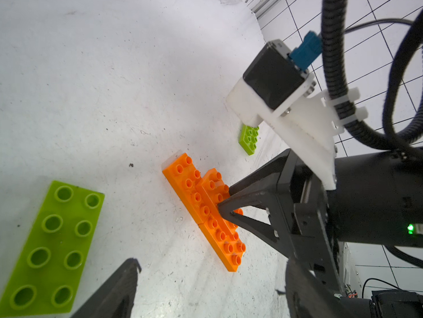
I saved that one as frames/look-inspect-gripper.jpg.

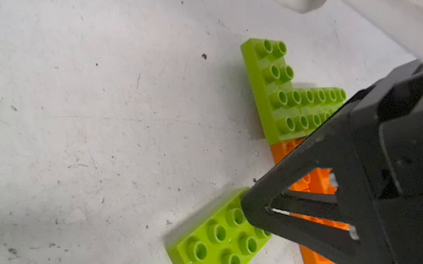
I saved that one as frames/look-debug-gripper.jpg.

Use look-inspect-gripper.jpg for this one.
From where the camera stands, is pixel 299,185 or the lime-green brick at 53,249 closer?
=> The lime-green brick at 53,249.
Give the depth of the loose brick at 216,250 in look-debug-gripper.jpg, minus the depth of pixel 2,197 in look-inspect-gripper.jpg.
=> 0.072 m.
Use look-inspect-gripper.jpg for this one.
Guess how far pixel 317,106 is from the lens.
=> 0.120 m.
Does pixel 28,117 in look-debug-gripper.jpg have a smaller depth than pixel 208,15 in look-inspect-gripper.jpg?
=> Yes.
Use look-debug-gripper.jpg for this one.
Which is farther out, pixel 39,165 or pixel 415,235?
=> Pixel 39,165.
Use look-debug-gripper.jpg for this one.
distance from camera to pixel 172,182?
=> 0.178 m.
